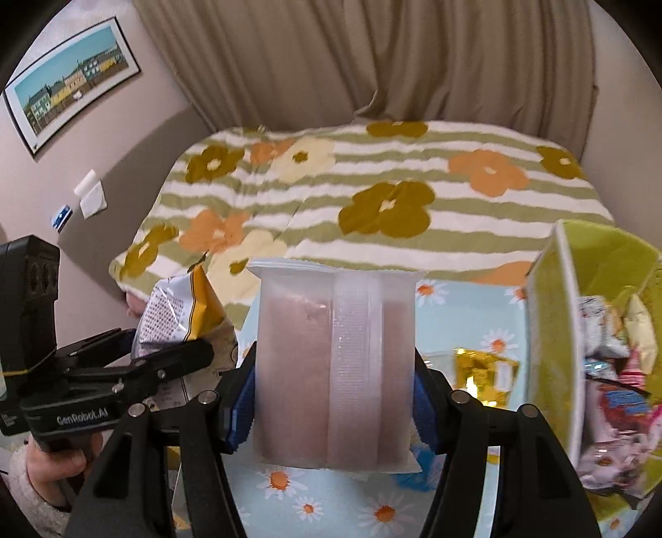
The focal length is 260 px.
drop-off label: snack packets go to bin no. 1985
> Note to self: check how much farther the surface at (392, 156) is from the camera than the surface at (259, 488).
568 mm
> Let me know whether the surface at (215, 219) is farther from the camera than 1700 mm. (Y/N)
N
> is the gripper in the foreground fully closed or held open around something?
held open around a packet
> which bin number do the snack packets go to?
bin no. 1985
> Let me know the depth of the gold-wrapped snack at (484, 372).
220 mm
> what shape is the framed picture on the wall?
The framed picture is rectangular.
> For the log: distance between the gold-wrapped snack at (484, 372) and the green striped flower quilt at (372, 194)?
604 mm
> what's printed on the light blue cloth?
white daisies with orange centres
